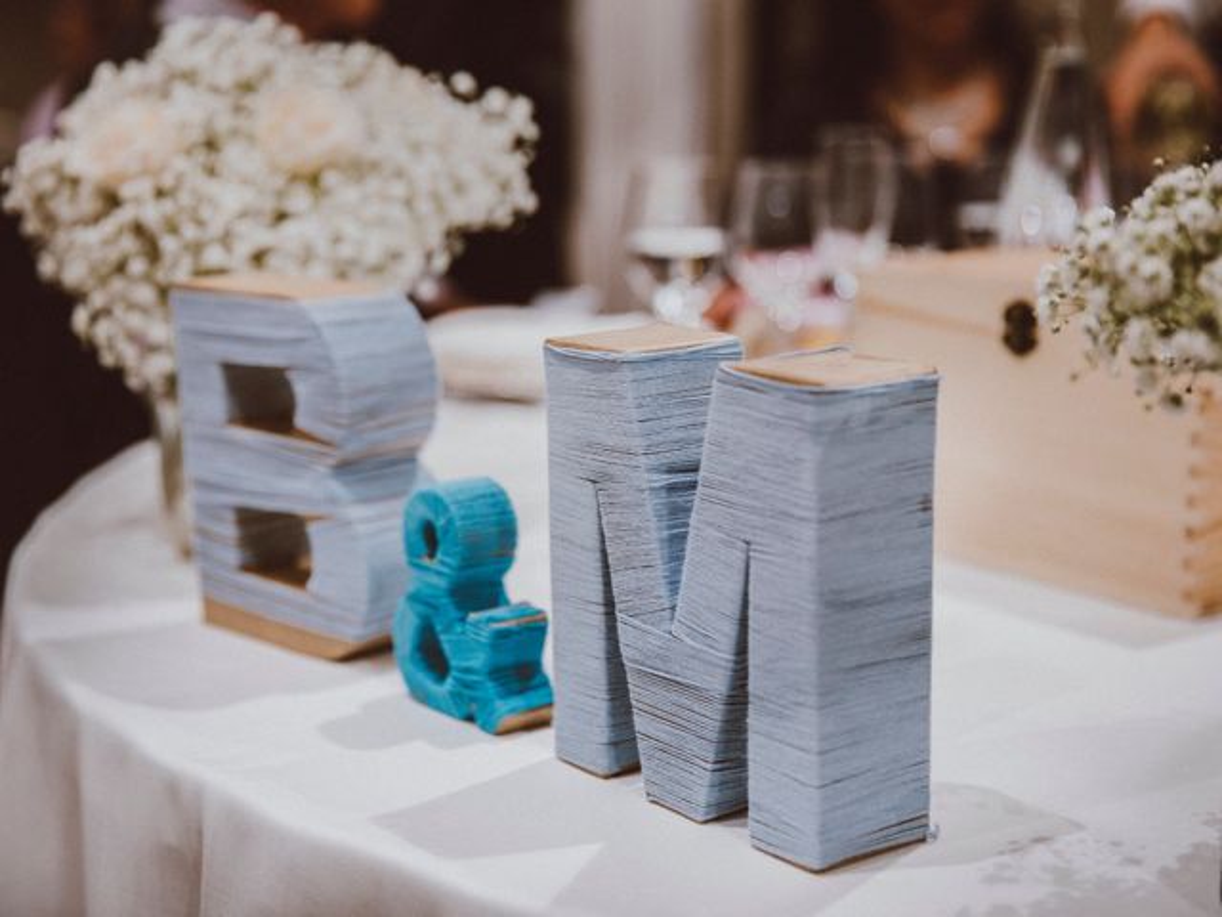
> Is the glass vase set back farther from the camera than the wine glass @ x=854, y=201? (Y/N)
N
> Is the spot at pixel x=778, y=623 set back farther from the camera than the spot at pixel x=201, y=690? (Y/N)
N
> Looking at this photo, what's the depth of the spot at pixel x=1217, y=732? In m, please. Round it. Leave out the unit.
1.1
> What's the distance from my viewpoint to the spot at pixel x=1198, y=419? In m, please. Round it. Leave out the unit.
1.3
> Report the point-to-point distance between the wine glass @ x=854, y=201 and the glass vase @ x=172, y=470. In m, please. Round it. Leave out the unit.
0.6
